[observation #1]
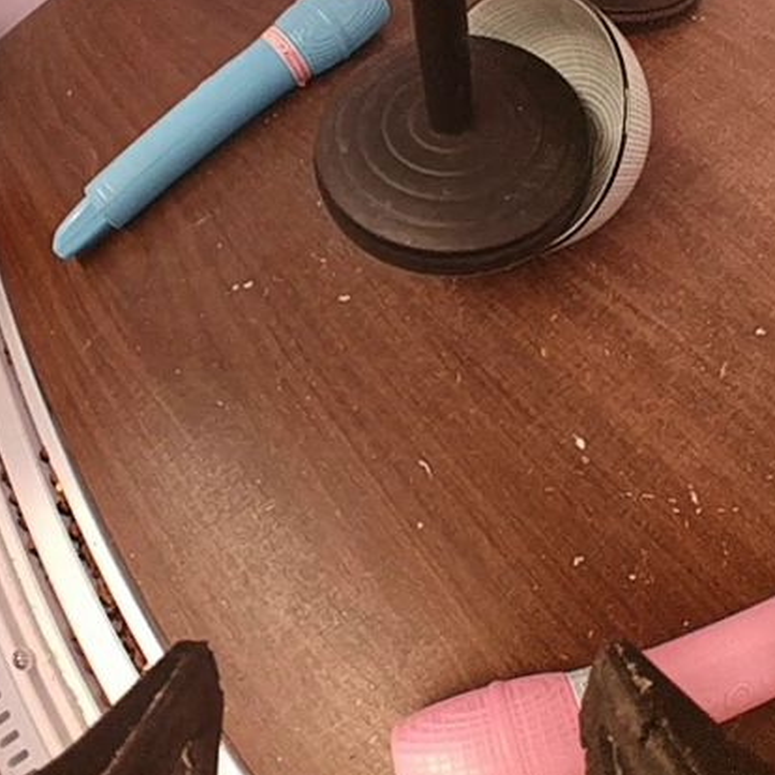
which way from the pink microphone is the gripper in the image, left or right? left
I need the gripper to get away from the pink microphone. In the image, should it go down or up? up
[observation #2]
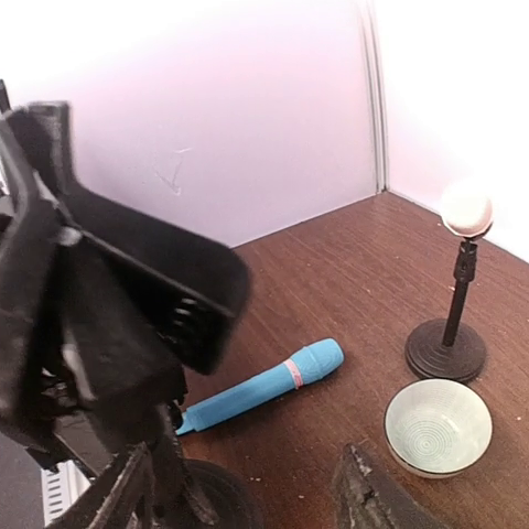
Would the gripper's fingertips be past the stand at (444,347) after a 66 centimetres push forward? Yes.
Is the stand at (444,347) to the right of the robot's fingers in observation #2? Yes.
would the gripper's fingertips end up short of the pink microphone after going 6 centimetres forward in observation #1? No.
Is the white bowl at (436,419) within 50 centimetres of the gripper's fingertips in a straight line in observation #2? Yes.
